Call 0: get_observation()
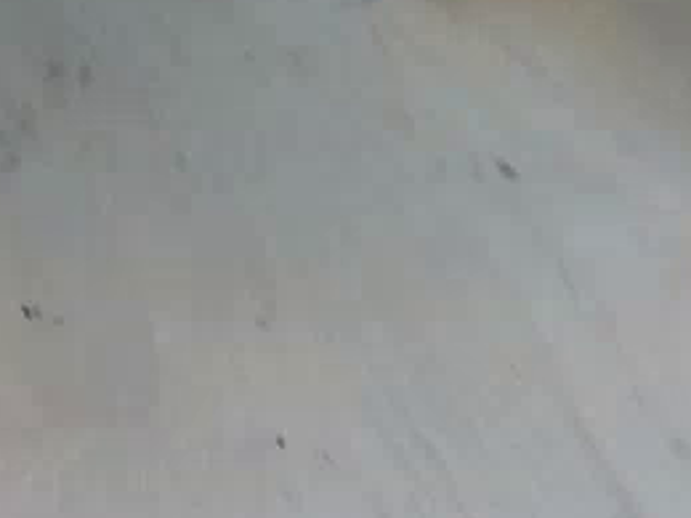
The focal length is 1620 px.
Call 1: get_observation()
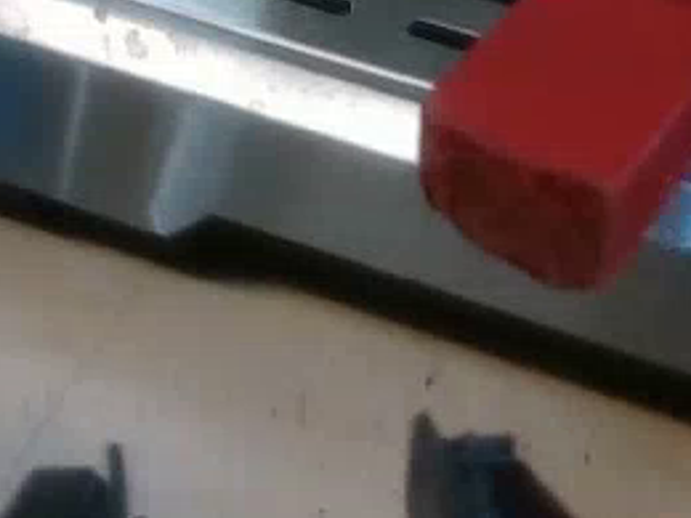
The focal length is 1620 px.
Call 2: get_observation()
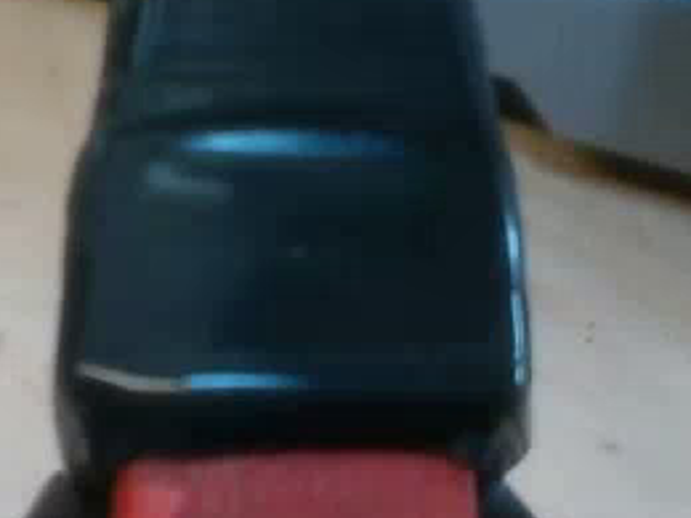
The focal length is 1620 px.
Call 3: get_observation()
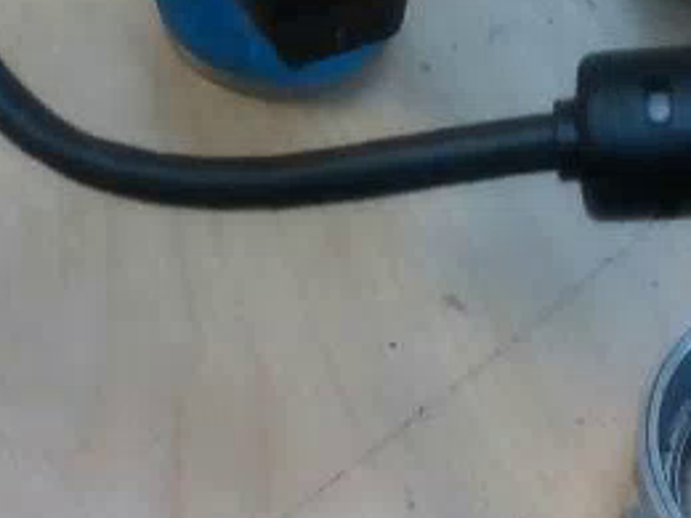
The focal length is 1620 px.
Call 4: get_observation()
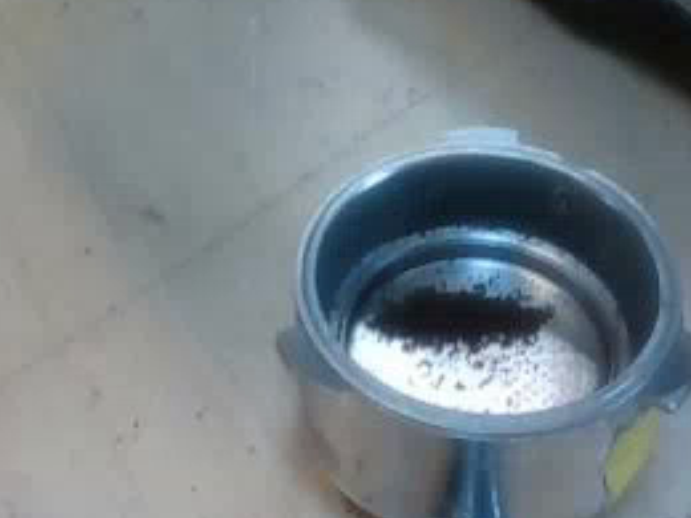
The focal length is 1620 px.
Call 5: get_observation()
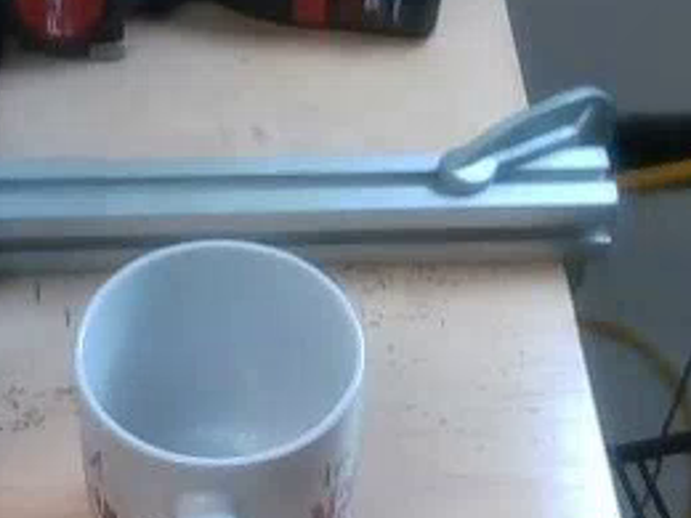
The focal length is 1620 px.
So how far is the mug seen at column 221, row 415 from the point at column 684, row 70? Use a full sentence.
As the crow flies, the mug seen at column 221, row 415 to the point at column 684, row 70 is 113.8 cm.

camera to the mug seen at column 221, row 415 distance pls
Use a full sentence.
From where the picture was taken, the mug seen at column 221, row 415 is about 51.4 cm away.

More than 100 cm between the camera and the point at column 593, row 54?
yes

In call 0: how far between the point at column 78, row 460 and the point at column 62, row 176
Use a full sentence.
The point at column 78, row 460 and the point at column 62, row 176 are 6.5 cm apart.

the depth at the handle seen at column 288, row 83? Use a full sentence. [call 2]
From where the picture was taken, the handle seen at column 288, row 83 is about 9.6 cm away.

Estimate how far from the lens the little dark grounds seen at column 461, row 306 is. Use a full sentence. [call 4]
The camera is separated from the little dark grounds seen at column 461, row 306 by 26.7 cm.

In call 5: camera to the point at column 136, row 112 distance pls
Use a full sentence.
The z-distance from the camera to the point at column 136, row 112 is 65.4 cm.

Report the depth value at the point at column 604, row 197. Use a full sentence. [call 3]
The camera is separated from the point at column 604, row 197 by 17.9 cm.

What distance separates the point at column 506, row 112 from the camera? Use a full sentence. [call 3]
The depth at the point at column 506, row 112 is 31.8 cm.

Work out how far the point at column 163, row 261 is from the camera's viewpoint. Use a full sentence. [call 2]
The distance between the lens and the point at column 163, row 261 is 9.0 cm.

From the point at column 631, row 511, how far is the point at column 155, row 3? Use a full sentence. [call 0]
The distance of the point at column 631, row 511 from the point at column 155, row 3 is about 15.5 cm.

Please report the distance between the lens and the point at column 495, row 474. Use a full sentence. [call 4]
The point at column 495, row 474 is at a depth of 23.4 cm.

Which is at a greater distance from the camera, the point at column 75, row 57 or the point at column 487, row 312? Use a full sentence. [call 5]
Of the point at column 75, row 57 and the point at column 487, row 312, the one with the larger depth is the point at column 75, row 57.

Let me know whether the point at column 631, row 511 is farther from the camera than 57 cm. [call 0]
no

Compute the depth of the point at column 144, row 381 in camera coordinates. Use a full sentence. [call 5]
Looking through the camera, the point at column 144, row 381 is about 49.1 cm away.

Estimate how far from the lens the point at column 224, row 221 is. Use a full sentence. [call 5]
Relative to the camera, the point at column 224, row 221 sits at a depth of 57.3 cm.

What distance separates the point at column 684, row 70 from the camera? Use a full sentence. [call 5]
The point at column 684, row 70 sits 156.8 cm from the camera.

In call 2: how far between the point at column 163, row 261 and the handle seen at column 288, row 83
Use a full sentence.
A straight line from the point at column 163, row 261 to the handle seen at column 288, row 83 would be 1.4 cm long.

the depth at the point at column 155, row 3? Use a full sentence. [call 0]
The z-distance from the camera to the point at column 155, row 3 is 36.7 cm.

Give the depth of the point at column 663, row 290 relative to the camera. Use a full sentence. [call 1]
The depth of the point at column 663, row 290 is 28.1 cm.

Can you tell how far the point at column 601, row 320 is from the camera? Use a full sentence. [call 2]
The camera is separated from the point at column 601, row 320 by 28.7 cm.

